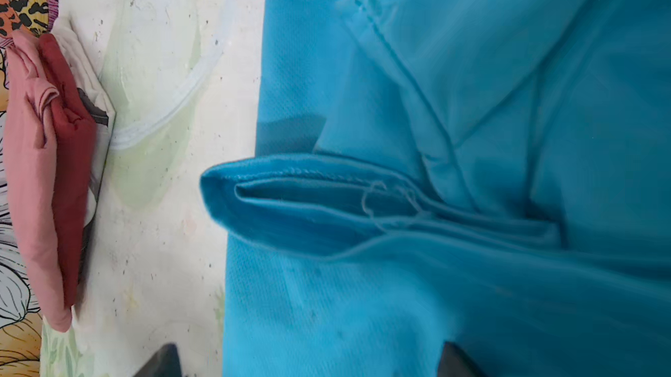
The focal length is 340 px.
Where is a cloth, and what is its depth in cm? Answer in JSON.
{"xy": [37, 208], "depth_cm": 29.4}
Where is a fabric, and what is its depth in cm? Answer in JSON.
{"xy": [73, 124], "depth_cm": 30.0}
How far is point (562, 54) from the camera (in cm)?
8.3
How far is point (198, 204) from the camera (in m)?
0.226
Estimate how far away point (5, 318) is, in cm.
52.0
